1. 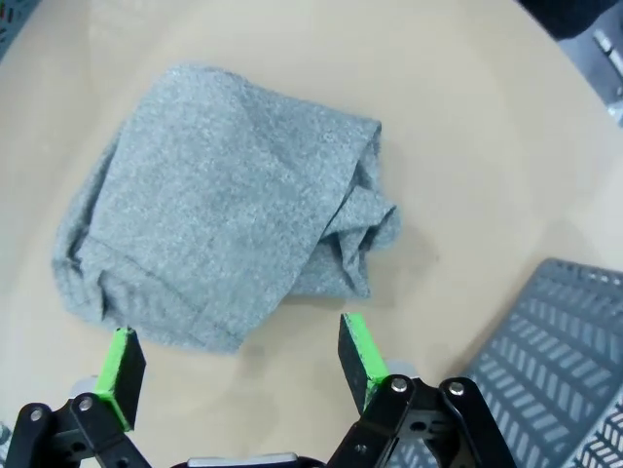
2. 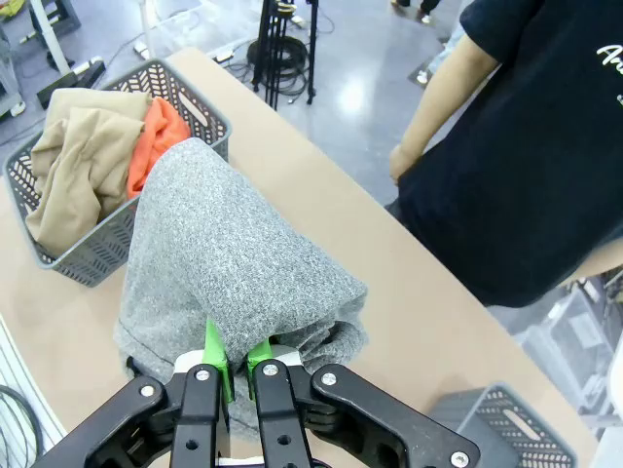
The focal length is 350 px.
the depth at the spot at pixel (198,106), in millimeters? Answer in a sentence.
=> The depth is 466 mm.
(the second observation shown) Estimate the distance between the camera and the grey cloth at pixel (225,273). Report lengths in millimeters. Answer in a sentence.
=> The camera is 124 mm from the grey cloth at pixel (225,273).
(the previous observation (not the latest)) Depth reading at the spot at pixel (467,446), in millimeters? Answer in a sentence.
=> The depth is 76 mm.
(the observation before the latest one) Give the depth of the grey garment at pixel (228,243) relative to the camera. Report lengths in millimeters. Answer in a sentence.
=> The depth is 179 mm.
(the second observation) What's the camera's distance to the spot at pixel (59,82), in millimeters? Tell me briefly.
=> 1548 mm.
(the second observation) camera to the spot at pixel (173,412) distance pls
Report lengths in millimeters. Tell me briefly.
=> About 87 mm.
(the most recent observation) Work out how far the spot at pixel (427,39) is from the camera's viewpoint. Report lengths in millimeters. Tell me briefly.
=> Looks like 2154 mm.
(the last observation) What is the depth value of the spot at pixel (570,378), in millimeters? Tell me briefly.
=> About 1311 mm.
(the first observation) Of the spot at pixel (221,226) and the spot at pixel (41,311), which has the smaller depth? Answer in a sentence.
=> The spot at pixel (221,226) sits closer.
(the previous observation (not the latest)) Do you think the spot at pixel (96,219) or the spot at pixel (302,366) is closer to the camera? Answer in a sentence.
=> Pretty sure it's the spot at pixel (96,219).
